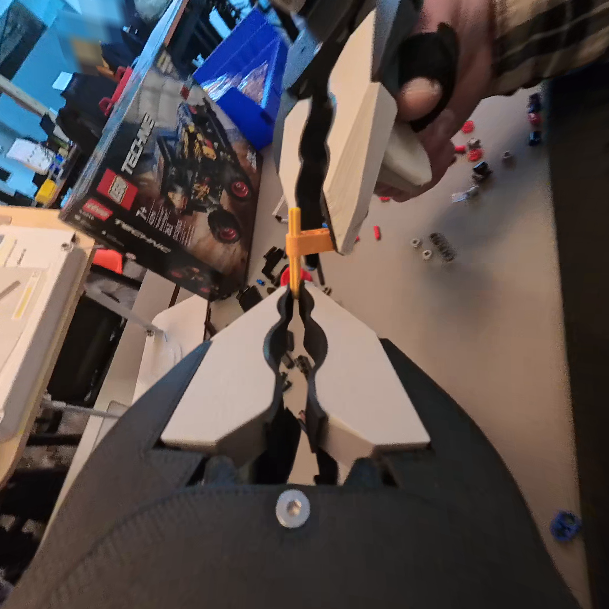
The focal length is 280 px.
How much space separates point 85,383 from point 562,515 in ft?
5.11

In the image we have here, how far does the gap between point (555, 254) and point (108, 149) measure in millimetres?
384

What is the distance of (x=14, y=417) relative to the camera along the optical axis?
232mm

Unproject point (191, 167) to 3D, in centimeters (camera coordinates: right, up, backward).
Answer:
(-14.1, 17.0, -34.8)

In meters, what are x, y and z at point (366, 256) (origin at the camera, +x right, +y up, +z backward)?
(0.062, 0.049, -0.289)

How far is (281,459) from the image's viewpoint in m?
0.24

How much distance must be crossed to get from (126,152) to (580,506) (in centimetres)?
43.3

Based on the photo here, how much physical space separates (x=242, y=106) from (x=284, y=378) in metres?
0.41

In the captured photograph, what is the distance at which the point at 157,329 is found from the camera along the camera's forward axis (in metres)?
0.45

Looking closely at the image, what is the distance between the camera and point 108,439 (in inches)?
2.43

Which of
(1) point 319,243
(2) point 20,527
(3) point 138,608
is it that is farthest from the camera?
(2) point 20,527

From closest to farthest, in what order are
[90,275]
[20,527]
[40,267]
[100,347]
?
[40,267]
[100,347]
[20,527]
[90,275]

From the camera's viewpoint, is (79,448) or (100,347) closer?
(79,448)

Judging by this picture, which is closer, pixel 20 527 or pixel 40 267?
pixel 40 267

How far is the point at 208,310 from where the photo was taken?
41.5cm

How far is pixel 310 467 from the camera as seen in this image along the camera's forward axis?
0.24 meters

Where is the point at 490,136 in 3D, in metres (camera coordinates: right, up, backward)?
(0.165, 0.150, -0.260)

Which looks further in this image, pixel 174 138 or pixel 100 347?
pixel 100 347

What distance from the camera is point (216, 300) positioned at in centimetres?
41.6

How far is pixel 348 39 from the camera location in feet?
0.46

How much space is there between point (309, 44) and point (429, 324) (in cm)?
19.9

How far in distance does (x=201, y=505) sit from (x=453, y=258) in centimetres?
24.7

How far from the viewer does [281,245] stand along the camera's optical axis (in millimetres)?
375
